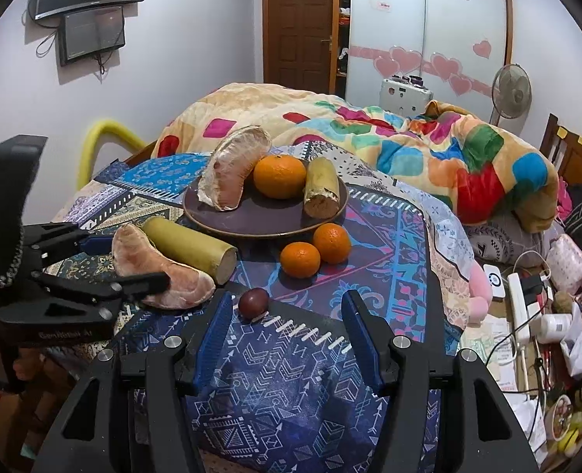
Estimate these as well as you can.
In camera coordinates, the surface at (246, 424) has a depth of 110 mm.
In camera coordinates, the surface at (379, 408) has a depth of 118 mm.
In this image, the depth of the surface at (200, 217) is roughly 242 mm.
Along the camera's viewing axis, the surface at (417, 325) is 164 mm out.
The range from the camera to the surface at (247, 399) is 123 mm.
The camera sees the surface at (87, 291) at a depth of 100 mm.
In camera coordinates, the surface at (261, 57) has a depth of 2192 mm.
The direct distance between the surface at (200, 217) and the surface at (247, 399) works out to 183 mm.
